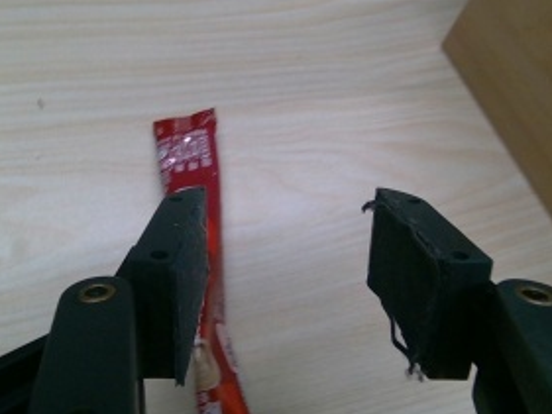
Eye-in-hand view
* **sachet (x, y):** <185, 152>
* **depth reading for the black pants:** Not visible.
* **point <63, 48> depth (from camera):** 8 inches.
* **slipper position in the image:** Not in the image.
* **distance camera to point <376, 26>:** 9 inches.
